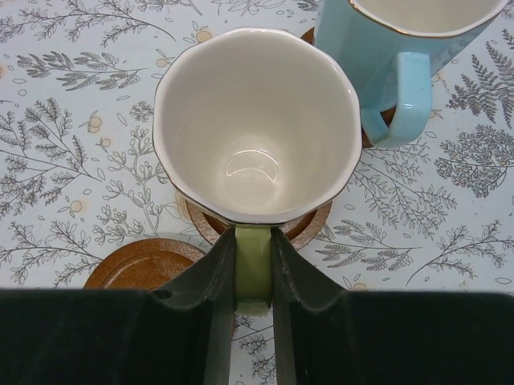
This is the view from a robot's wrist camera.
From fingertips to the coaster near (300,230), what's the distance?
A: 6.6 in B: 3.3 in
-> B
whats the distance to the yellow-green mug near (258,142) from the gripper fingers
A: 0.9 in B: 1.4 in C: 2.1 in
-> C
Still short of the light blue cup after the jaws advance 2 in straight ahead?
A: No B: Yes
-> B
What's the left-right separation from the fingertips to the light blue cup?
A: left 2.4 in B: right 2.4 in
-> B
